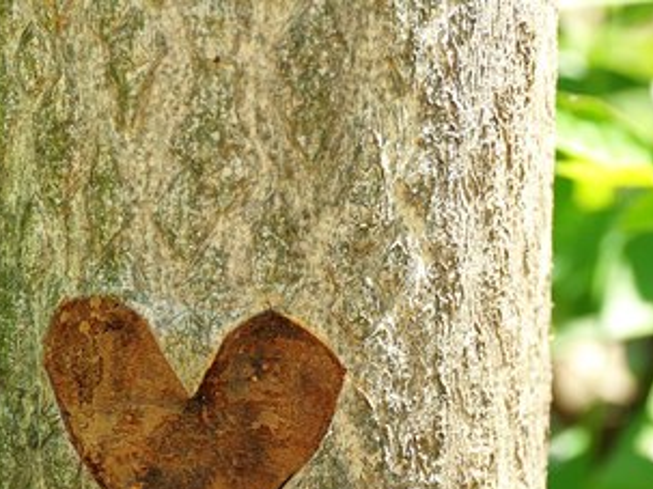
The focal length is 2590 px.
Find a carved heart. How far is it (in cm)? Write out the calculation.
Position in the image: (186, 434)
Edge pixels: (46, 371), (302, 466)
Apparent span = √((302 − 46)² + (466 − 371)²) = 273 px
True span ≈ 6.6 cm
Depth = focal length × true span ÷ apparent span = 2590 × 6.6 ÷ 273 = 62.6 cm
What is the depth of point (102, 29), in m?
0.626
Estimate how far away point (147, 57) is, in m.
0.622
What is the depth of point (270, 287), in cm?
62.3
